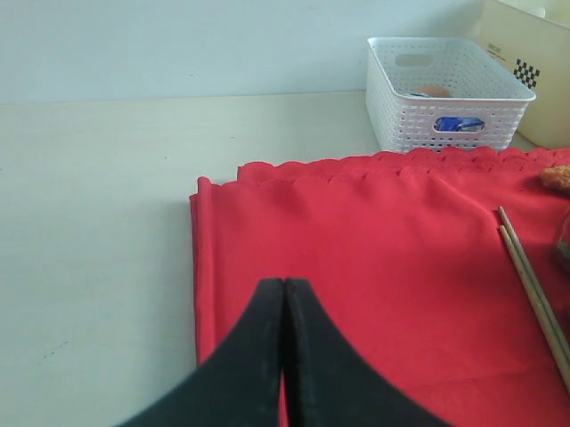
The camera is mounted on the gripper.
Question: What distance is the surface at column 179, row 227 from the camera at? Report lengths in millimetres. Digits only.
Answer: 415

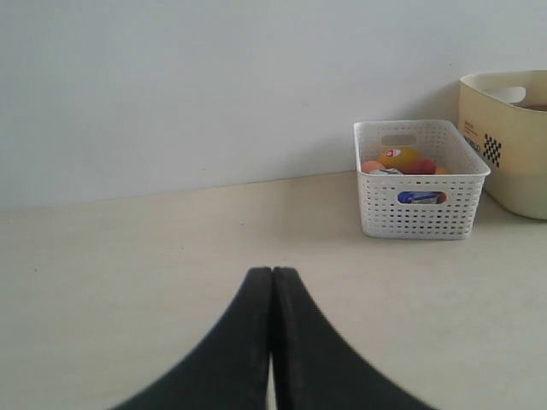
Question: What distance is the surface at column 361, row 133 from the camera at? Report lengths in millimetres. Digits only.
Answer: 671

